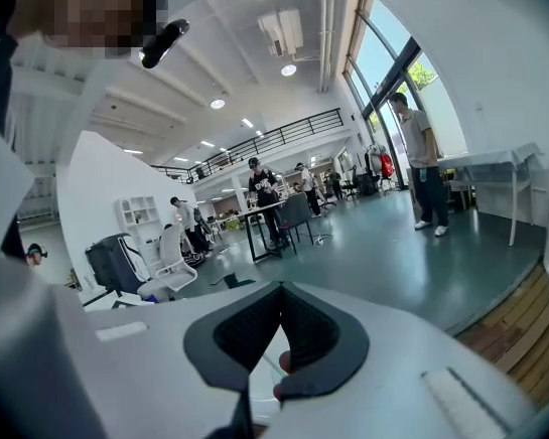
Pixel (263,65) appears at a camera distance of 3.82m.
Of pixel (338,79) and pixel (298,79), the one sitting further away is pixel (298,79).
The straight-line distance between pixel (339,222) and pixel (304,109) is 4.86m.
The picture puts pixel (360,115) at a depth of 3.68m.
